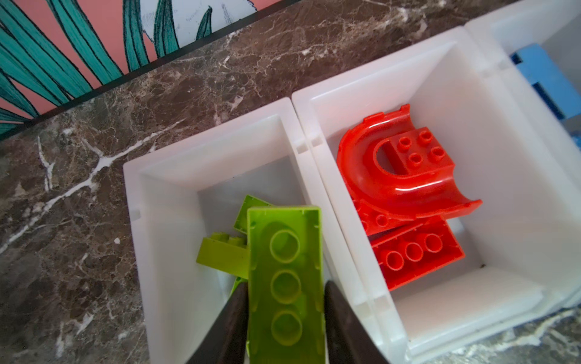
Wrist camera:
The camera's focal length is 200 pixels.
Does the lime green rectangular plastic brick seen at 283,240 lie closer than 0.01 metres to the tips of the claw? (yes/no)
no
